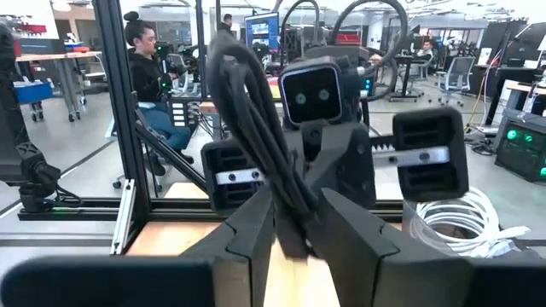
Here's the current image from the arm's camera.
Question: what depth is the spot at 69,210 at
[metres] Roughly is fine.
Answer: about 0.65 metres

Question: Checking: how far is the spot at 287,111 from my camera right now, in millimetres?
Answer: about 220 millimetres

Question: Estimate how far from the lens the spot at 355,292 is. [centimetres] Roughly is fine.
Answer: about 7 centimetres

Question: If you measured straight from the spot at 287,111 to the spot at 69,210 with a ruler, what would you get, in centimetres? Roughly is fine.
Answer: about 67 centimetres

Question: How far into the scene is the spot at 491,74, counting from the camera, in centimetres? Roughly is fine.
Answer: about 356 centimetres

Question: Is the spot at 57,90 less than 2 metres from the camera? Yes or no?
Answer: no

